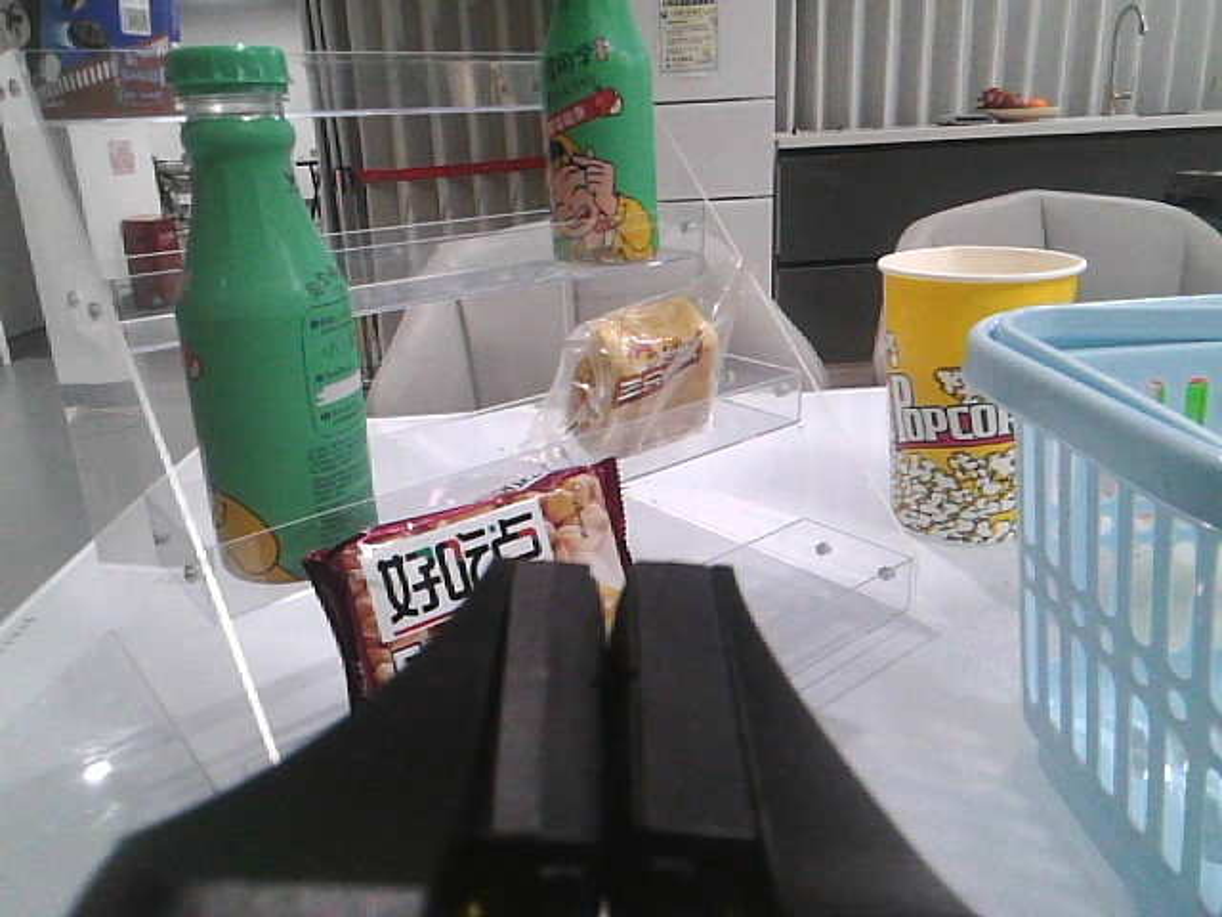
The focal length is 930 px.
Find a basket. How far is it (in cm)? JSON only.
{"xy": [1100, 383], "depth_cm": 29.5}
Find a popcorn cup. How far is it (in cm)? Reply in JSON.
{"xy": [951, 438], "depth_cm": 58.3}
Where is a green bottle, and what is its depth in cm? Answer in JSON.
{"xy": [264, 310], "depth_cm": 34.7}
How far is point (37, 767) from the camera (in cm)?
43.6
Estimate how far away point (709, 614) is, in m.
0.10
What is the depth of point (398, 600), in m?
0.35
